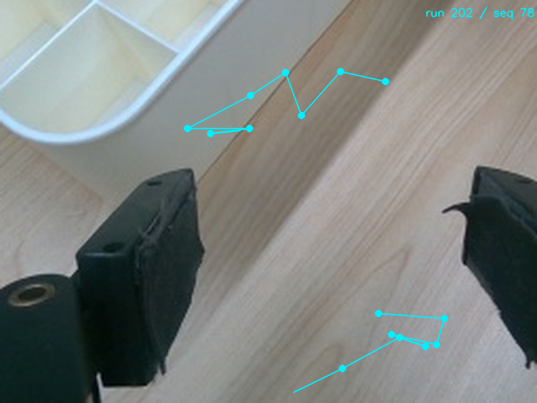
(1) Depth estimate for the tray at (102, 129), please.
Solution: The distance between the lens and the tray at (102, 129) is 13 cm.
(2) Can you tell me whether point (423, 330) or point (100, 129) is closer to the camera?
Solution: Measured from the camera, the closer of point (423, 330) and point (100, 129) is point (100, 129).
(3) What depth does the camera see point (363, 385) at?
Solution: Looking through the camera, point (363, 385) is about 17 cm away.
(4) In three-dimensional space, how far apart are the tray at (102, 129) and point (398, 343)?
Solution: The tray at (102, 129) and point (398, 343) sit about 13 cm from each other.
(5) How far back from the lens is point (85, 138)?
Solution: Point (85, 138) appears at a camera distance of 13 cm.
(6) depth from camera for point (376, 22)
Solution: From the lens, point (376, 22) is about 23 cm away.
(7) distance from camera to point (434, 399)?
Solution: The camera sees point (434, 399) at a depth of 17 cm.
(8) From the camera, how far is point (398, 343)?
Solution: Looking through the camera, point (398, 343) is about 17 cm away.
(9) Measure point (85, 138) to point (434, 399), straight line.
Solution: Taking depth into account, point (85, 138) and point (434, 399) are 15 cm apart.
